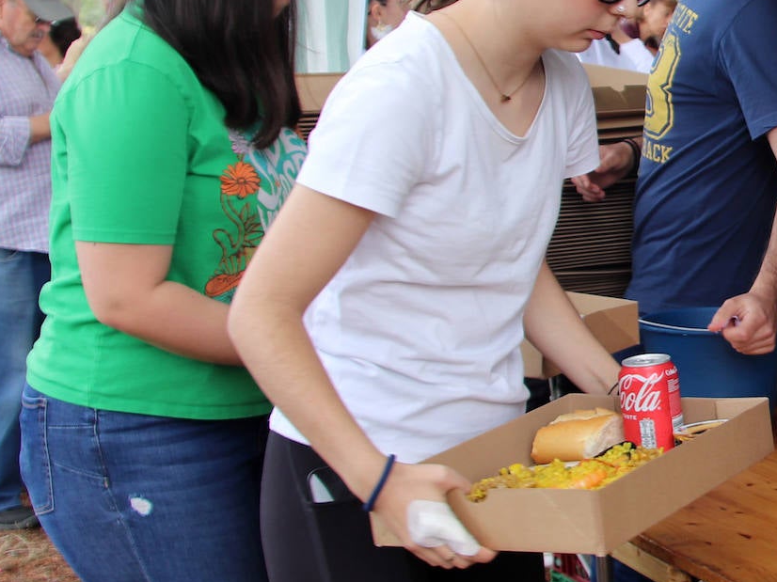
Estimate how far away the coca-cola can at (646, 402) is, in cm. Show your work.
Edges: (645, 353), (655, 449)
Real size ≈ 12.5 cm
Apparent size = sqrt((655 - 645)^2 + (449 - 353)^2) = 97 px
Focal length ≈ 1130 px
Distance = focal length * real size / apparent size = 1130 * 12.5 / 97 = 145.6 cm
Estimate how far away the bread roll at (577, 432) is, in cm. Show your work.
Edges: (531, 444), (624, 433)
Real size ≈ 12.2 cm
Apparent size = sqrt((624 - 531)^2 + (444 - 433)^2) = 94 px
Distance = focal length * real size / apparent size = 1130 * 12.2 / 94 = 146.7 cm
